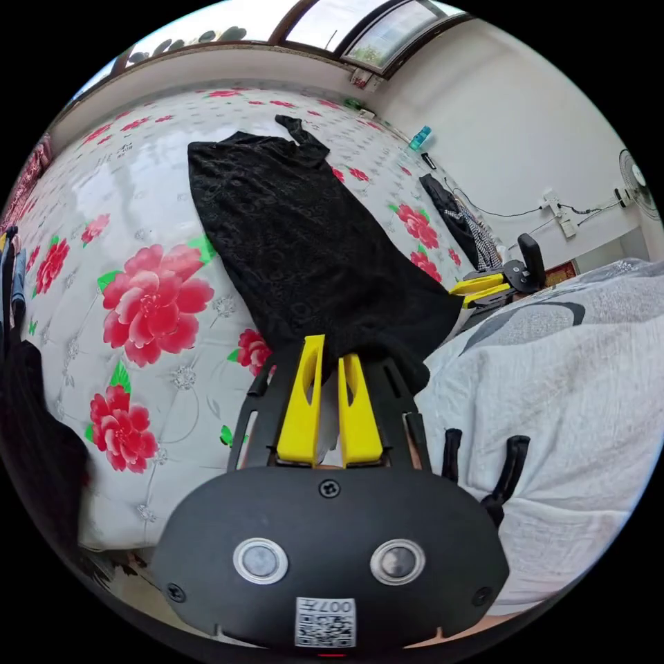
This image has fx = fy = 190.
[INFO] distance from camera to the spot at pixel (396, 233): 19 inches
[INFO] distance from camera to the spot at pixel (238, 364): 9 inches
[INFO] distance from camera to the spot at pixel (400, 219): 20 inches
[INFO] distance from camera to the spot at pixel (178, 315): 9 inches
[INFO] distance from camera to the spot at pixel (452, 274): 22 inches
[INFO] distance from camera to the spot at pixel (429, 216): 25 inches
